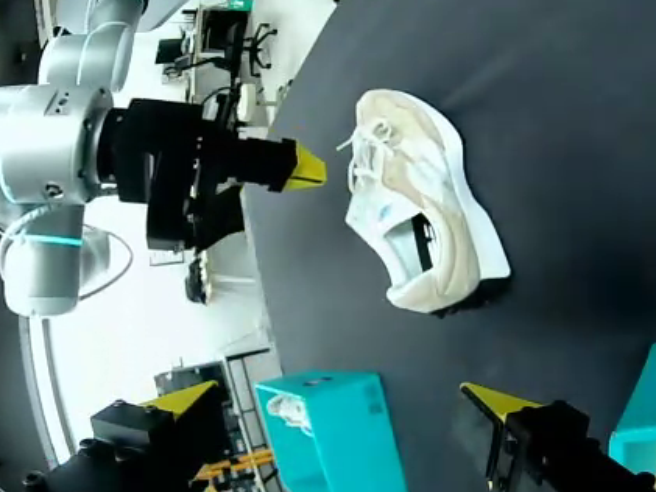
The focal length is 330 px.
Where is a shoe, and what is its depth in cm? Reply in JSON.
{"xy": [430, 218], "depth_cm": 28.8}
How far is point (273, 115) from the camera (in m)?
2.999
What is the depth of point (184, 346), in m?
2.895
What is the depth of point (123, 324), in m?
2.658
